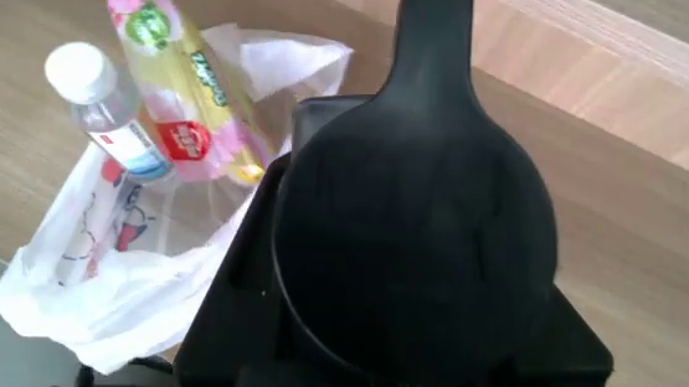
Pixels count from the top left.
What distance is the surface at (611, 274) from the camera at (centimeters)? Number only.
47.4
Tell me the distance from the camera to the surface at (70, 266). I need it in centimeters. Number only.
37.2
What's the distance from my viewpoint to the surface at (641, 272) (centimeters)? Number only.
48.0
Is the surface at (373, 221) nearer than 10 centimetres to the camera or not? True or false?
true
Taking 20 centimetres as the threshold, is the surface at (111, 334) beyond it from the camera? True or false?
true
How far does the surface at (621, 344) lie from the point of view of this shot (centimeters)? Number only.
45.4
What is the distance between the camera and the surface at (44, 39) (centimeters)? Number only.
45.4
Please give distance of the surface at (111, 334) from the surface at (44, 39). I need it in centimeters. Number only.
36.3
